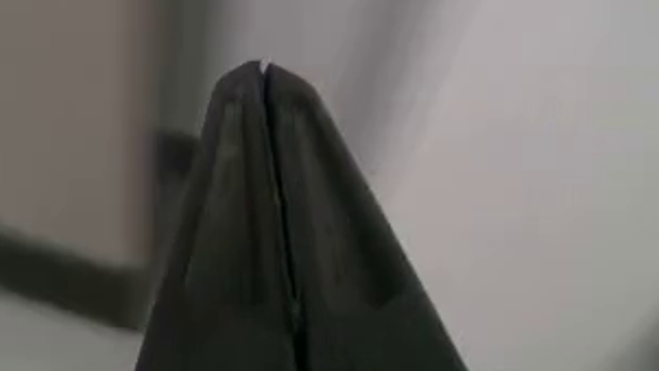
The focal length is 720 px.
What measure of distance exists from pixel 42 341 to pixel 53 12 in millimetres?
400

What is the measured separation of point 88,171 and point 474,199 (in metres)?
0.267

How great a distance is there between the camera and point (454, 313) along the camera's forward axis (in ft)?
1.849

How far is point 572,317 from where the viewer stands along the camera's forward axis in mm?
545

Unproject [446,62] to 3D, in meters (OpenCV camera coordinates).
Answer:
(0.064, -0.070, 0.413)

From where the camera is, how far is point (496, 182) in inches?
18.61

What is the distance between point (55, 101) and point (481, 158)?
278 millimetres

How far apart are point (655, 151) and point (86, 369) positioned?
1.765 feet

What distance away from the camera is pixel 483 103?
43.1 cm

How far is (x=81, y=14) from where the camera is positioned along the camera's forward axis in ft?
1.335

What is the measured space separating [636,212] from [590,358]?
5.63 inches

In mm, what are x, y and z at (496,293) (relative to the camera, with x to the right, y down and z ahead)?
(115, 75, 543)

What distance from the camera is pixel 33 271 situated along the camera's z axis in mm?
596

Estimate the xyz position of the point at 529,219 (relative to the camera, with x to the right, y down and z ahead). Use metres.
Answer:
(0.126, 0.020, 0.492)

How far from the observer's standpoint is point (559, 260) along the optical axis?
0.512 metres

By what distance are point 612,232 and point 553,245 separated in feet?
0.118

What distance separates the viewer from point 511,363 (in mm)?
596

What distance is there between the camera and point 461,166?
466mm
